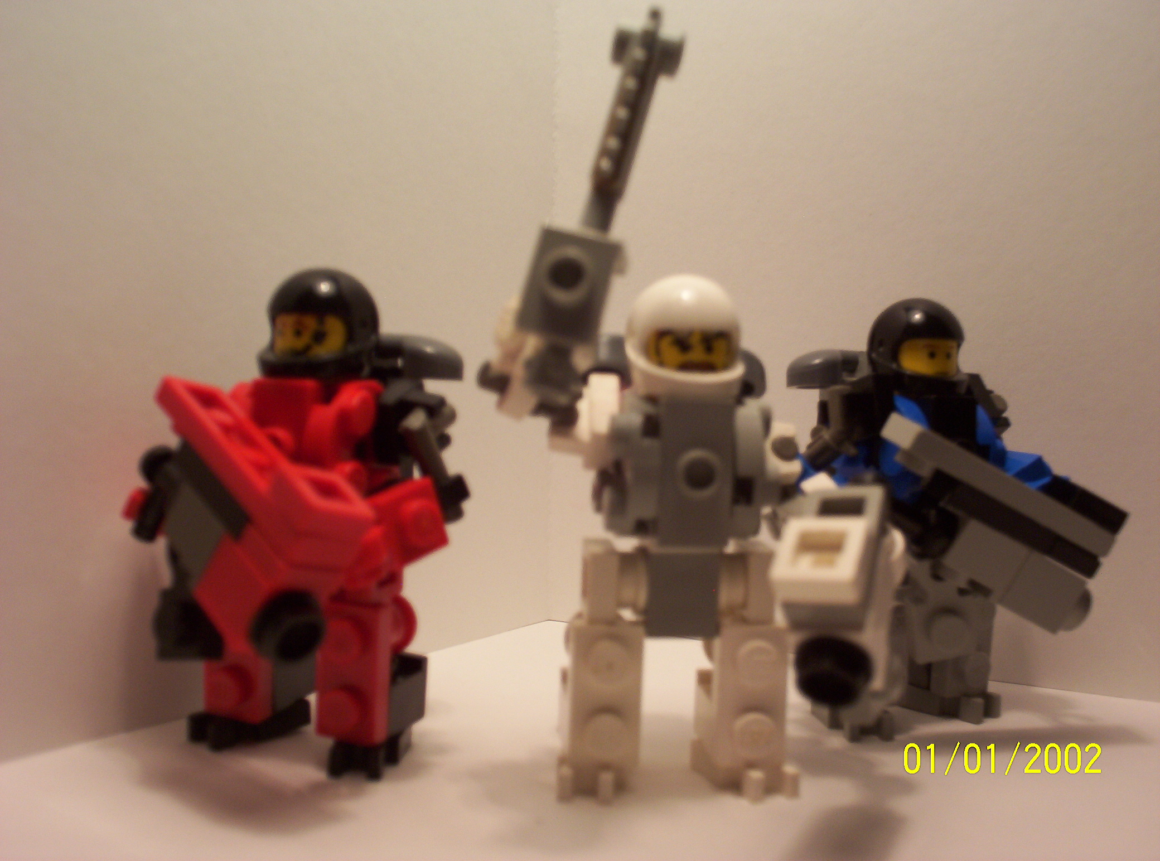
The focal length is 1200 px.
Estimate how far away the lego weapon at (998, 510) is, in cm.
15.4
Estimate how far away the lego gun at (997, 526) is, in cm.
15.4
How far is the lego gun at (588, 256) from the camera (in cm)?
12.2
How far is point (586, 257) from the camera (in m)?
0.117
